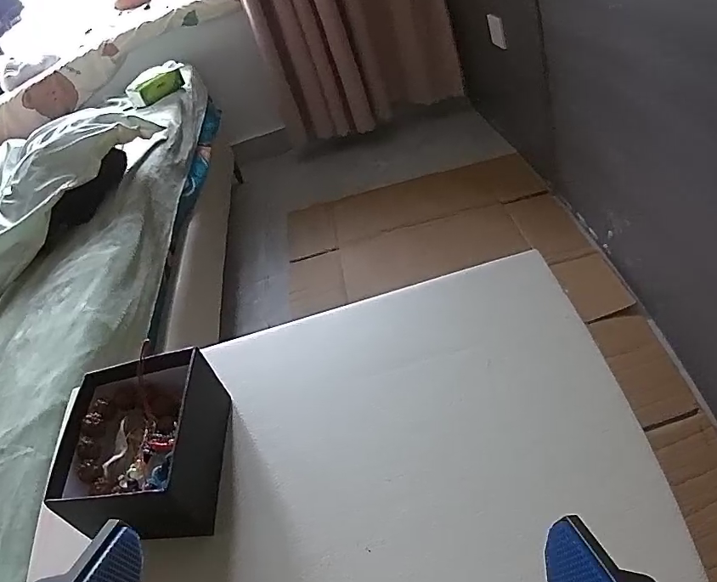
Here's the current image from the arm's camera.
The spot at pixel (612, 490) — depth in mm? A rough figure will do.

252 millimetres.

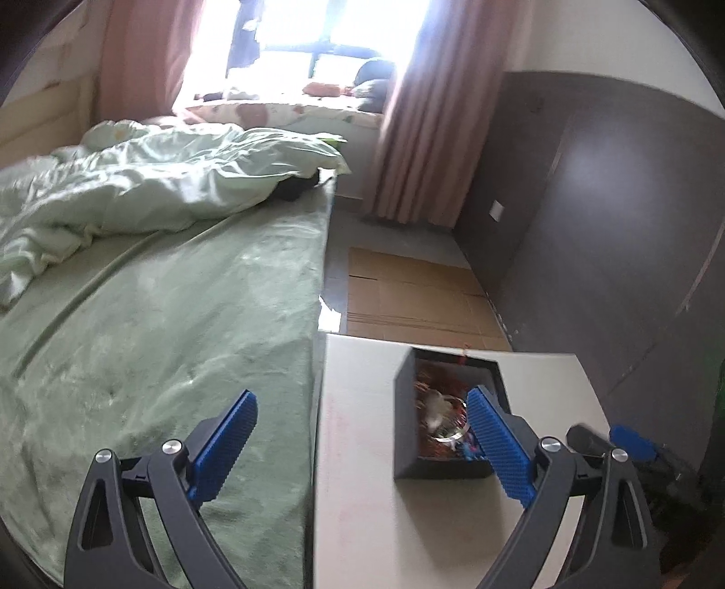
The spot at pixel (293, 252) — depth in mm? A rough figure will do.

474 millimetres.

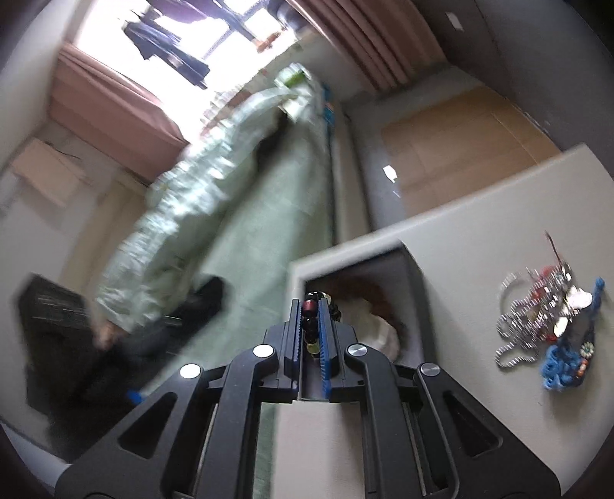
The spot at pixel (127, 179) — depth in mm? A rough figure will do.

1855 millimetres.

